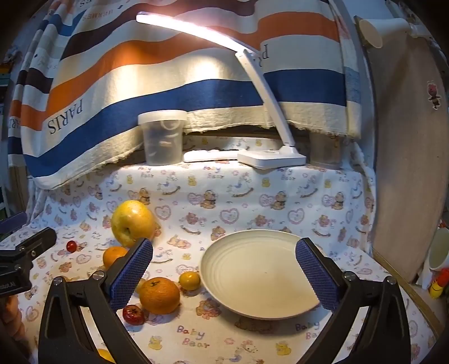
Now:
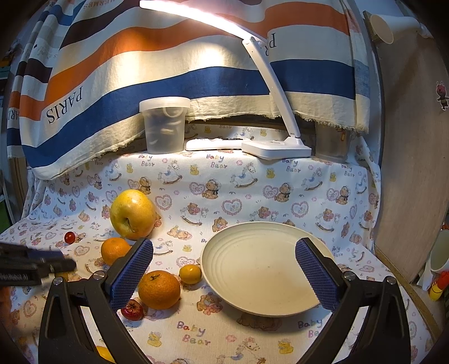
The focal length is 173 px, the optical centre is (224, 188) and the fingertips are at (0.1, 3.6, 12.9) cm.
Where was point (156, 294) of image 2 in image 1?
[156, 299]
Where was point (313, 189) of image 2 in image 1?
[308, 196]
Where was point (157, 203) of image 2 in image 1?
[156, 214]
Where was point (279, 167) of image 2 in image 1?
[274, 176]
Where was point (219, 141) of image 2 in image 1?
[215, 152]
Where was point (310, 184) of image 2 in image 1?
[305, 191]
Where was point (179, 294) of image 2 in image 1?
[178, 300]
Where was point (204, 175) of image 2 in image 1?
[201, 186]
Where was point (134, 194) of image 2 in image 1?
[134, 205]
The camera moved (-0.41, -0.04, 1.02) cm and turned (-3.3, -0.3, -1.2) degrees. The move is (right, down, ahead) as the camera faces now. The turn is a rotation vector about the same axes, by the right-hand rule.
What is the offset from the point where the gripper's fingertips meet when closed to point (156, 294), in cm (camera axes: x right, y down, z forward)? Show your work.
Match in image 1: (156, 299)
Lens distortion: too large to triangulate
Depth by eye ≈ 14.4 cm
Right of the camera ≈ -7.1 cm
Down from the camera ≈ 10.9 cm
Offset = (right, down, depth) − fingertips = (-7.1, 10.9, 14.4) − (0.1, 3.6, 12.9) = (-7.2, 7.3, 1.5) cm
Between the fingers? no
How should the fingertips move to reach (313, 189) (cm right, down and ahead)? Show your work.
Match in image 1: (308, 196)
Lens distortion: small
With the camera's turn undone = (308, 196) rotated by (3.3, 0.3, 1.2) degrees = (309, 188)
Disparity in x = 309 − 313 = -4 px, too small to triangulate
Depth by eye ≈ 29.8 cm
Right of the camera ≈ 16.9 cm
Down from the camera ≈ 0.1 cm
Offset = (right, down, depth) − fingertips = (16.9, 0.1, 29.8) − (0.1, 3.6, 12.9) = (16.8, -3.5, 16.9) cm
Between the fingers? no
